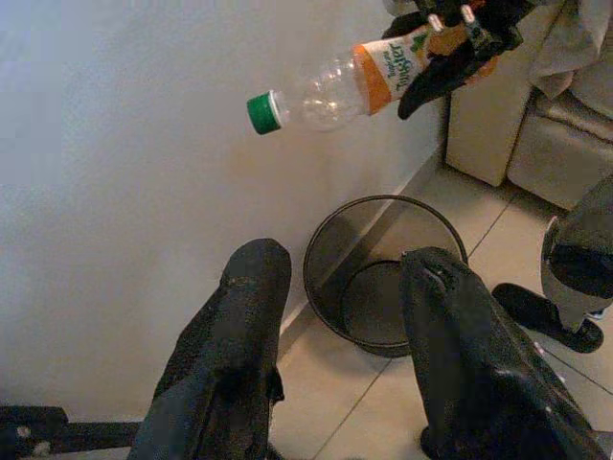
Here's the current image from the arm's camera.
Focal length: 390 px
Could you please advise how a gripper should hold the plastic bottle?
Gently around its middle, without crushing it
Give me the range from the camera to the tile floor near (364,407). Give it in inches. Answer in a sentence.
I'd say 30.4 inches.
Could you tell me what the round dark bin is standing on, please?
The tiled floor
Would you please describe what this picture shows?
A robotic gripper holds a clear plastic bottle with a green cap and an orange label above a round dark bin on a tiled floor beside a pale wall.
